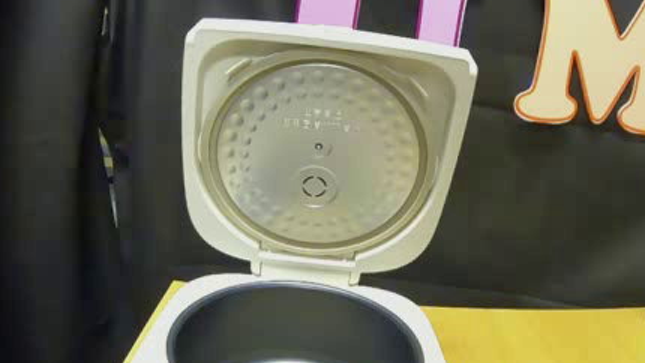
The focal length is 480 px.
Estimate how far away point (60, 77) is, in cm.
54.1
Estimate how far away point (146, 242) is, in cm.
71.3
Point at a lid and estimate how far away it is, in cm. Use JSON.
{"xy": [321, 107], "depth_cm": 35.9}
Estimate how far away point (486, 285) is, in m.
0.824
